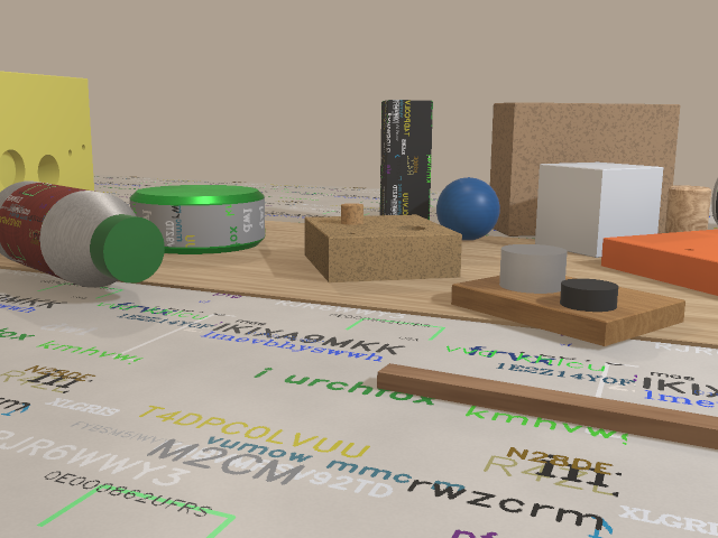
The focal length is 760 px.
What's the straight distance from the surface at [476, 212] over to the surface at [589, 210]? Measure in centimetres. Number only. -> 7.2
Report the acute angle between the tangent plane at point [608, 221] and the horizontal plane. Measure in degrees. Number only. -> 90
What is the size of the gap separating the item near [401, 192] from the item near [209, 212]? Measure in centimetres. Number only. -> 8.8
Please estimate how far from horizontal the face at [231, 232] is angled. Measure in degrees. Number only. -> 90
